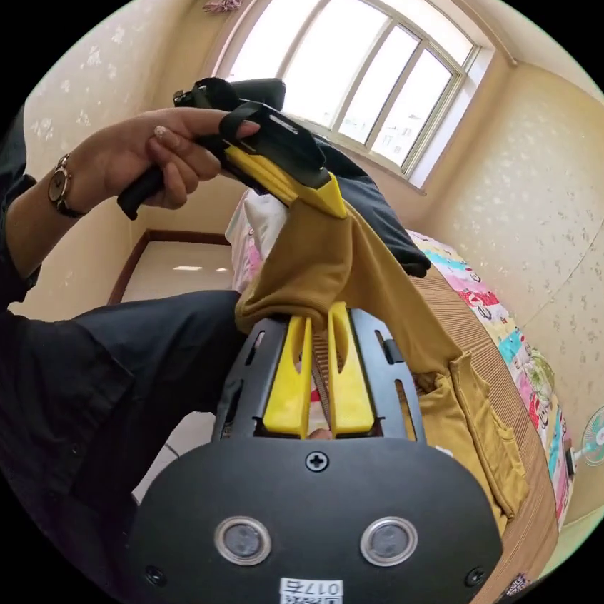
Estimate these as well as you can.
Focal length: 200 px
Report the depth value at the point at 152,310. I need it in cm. 23.6
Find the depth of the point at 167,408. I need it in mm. 202
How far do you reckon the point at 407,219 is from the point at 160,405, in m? 1.917
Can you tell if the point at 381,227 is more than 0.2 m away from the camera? yes
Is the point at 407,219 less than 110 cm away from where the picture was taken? no
